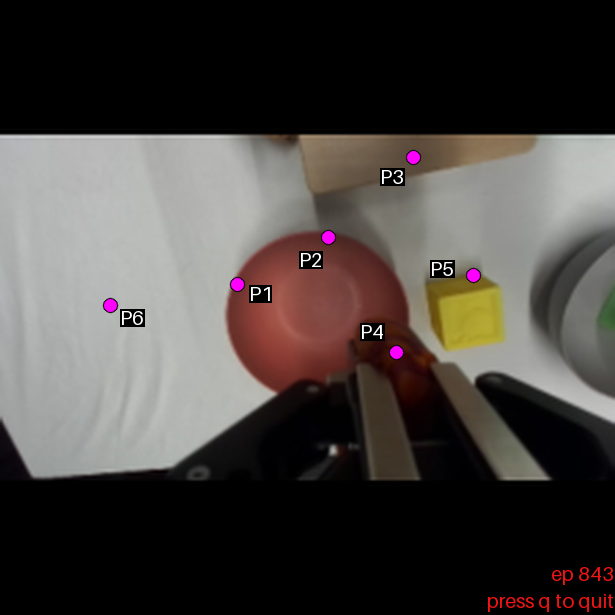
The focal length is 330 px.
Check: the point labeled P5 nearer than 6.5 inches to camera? No
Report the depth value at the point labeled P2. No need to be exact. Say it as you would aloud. Twelve inches
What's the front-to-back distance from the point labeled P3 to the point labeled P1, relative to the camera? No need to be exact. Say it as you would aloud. Three inches
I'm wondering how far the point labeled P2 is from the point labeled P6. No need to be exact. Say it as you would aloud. Eleven inches
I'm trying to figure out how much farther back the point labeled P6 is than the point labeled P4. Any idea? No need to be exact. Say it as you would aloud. Eleven inches
